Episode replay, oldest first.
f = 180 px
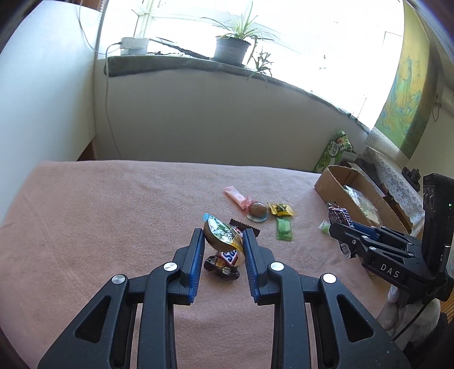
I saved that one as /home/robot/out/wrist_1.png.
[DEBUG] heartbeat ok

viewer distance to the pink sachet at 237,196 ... 28.1 centimetres
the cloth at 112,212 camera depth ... 20.2 centimetres
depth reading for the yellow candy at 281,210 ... 27.8 centimetres
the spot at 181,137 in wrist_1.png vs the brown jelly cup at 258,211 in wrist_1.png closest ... the brown jelly cup at 258,211 in wrist_1.png
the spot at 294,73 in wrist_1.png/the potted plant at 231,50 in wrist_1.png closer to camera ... the potted plant at 231,50 in wrist_1.png
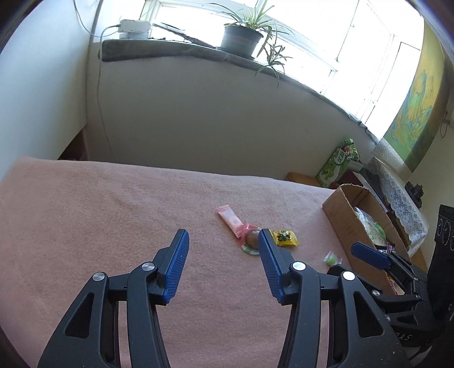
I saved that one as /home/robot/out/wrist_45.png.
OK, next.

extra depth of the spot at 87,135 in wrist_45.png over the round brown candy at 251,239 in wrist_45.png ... 30.3 centimetres
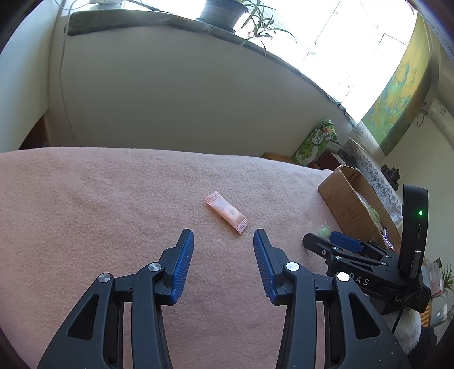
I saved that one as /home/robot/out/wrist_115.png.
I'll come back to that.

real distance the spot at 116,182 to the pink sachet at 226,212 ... 11.1 centimetres
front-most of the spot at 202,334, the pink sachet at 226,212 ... the spot at 202,334
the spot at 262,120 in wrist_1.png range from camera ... 69.5 centimetres
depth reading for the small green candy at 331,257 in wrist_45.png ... 21.4 centimetres
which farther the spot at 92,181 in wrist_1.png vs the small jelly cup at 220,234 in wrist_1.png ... the spot at 92,181 in wrist_1.png
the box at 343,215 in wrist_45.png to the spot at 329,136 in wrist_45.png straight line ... 65.9 centimetres
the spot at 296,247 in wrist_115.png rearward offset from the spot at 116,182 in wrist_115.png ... 4.0 centimetres
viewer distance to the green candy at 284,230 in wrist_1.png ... 24.9 centimetres
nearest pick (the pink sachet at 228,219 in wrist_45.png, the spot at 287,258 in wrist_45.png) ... the spot at 287,258 in wrist_45.png
